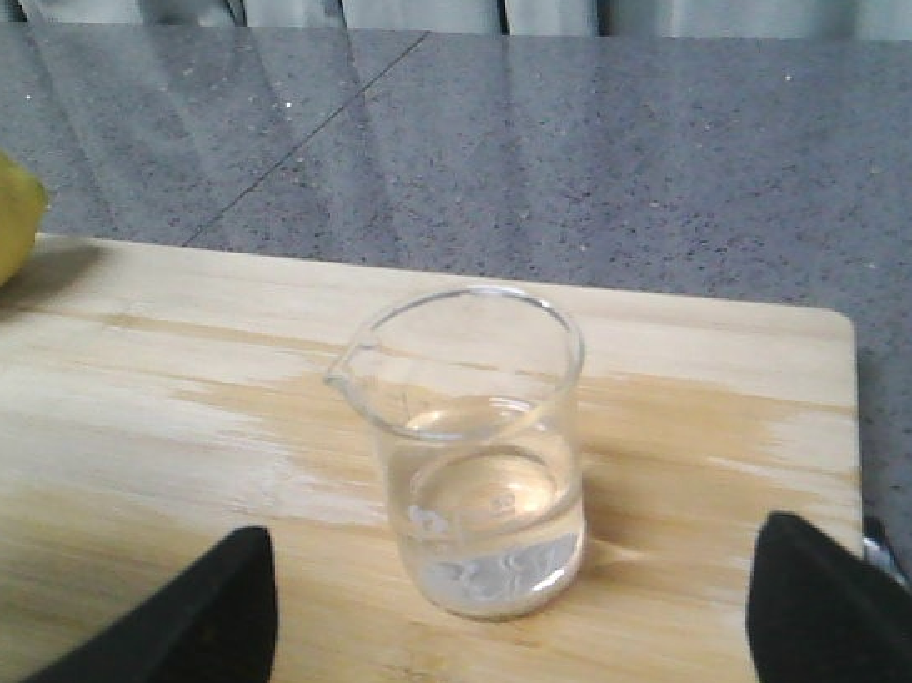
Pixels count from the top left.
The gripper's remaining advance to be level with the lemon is 19.0 centimetres.
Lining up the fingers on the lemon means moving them 17.4 centimetres left and 2.3 centimetres up.
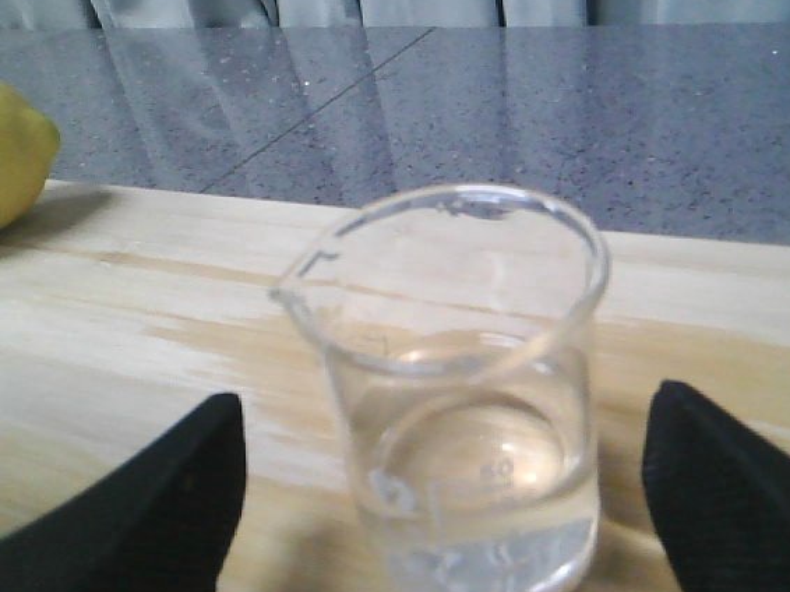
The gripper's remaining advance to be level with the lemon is 15.2 centimetres.
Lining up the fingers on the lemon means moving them 15.1 centimetres left and 2.2 centimetres up.
